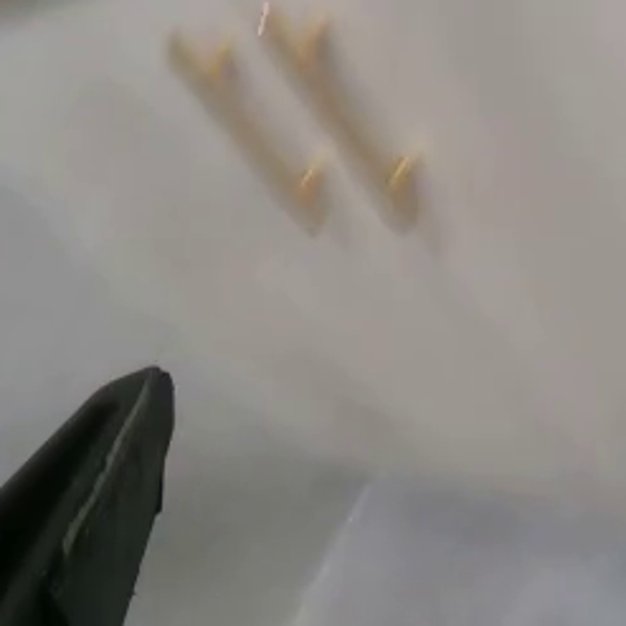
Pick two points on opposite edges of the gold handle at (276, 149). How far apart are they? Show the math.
Physical size ~ 12.1 cm
Opposite edges: (202, 56), (326, 211)
Size in the image = sqrt((326 - 202)**2 + (211 - 56)**2) = 198 px
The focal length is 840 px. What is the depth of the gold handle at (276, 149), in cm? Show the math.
Depth = focal length * physical size / size in the image = 840 * 12.1 / 198 = 51.3 cm
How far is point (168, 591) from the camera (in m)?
0.99
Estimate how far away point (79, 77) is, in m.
0.58
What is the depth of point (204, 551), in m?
1.02
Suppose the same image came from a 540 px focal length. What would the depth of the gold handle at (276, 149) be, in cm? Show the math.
Depth = focal length * physical size / size in the image = 540 * 12.1 / 198 = 33.0 cm
